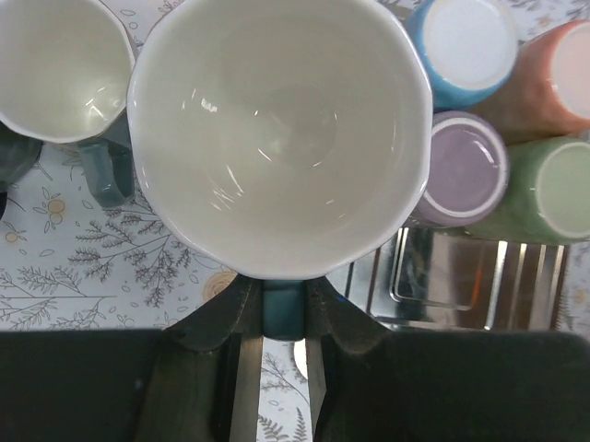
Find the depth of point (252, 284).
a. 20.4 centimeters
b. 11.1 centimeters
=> b
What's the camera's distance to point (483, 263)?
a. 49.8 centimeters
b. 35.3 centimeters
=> b
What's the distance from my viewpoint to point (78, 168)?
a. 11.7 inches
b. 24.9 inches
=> a
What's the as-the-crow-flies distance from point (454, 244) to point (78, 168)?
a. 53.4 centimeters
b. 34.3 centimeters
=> b
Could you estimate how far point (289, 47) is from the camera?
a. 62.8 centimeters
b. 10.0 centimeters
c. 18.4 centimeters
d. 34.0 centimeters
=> b
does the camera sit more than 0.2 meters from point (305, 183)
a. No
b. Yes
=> a
